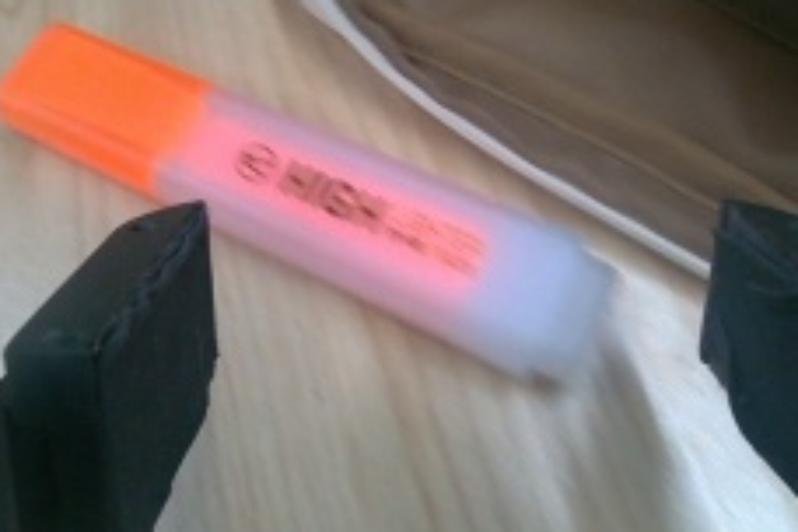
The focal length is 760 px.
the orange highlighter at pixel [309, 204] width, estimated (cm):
2.2
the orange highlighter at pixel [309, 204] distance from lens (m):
0.132
